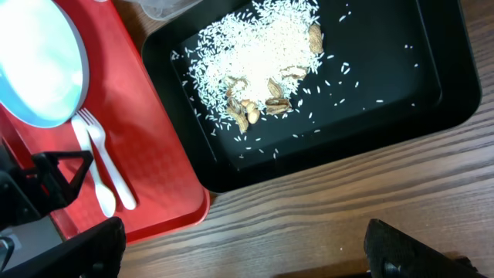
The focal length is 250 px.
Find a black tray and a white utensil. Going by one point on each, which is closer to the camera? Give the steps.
Black tray: pixel (429, 93), depth ≈ 23.4 cm
White utensil: pixel (93, 127), depth ≈ 34.7 cm
Comparison: 23.4 < 34.7
Answer: black tray
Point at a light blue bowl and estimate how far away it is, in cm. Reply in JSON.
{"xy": [43, 57], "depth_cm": 34.2}
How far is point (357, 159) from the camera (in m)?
0.272
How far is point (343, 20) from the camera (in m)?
0.236
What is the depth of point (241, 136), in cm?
29.7
